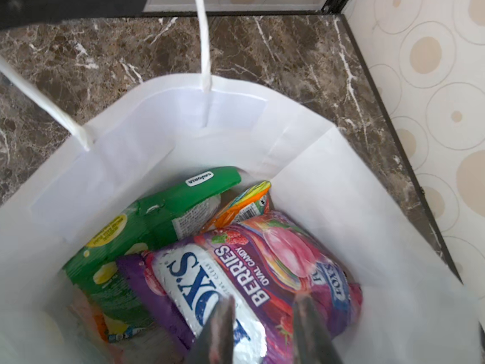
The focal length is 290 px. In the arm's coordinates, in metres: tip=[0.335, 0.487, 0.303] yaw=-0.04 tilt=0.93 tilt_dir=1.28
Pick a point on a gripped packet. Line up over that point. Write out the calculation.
Gripped packet: pixel (256, 259)
Spot straight below the gripper: (184, 293)
Offset right in the image ~ 0.034 m
Offset up in the image ~ 0.023 m
Image right, in the arm's axes = (cos(yaw), sin(yaw)) = (cos(-0.04), sin(-0.04)) = (0.999, -0.040)
Image up, in the arm's axes = (-sin(yaw), cos(yaw)) = (0.040, 0.999)
Move = offset right * image right + offset up * image up = 0.034 * (0.999, -0.040) + 0.023 * (0.040, 0.999) = (0.035, 0.022) m
Goal = tip + move = (0.335, 0.487) + (0.035, 0.022) = (0.370, 0.509) m
Length of the move = sqrt(0.035**2 + 0.022**2) = 0.041 m
Lined up before the move (within 0.02 m)? 0.041 >= 0.02, so no
